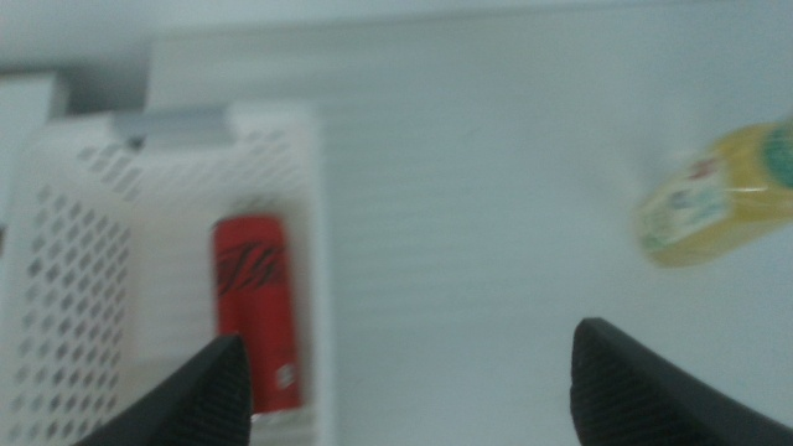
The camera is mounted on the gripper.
Which half of a non-mirrored copy of this photo contains the bottle at (x=722, y=203), left or right?
right
The basket at (x=130, y=180) would vanish from the frame earliest under a pan in which direction, left or right?
right
Suppose the image is cut in two down the middle and only the right piece is saved. Is the bottle at (x=722, y=203) in the saved piece?
yes
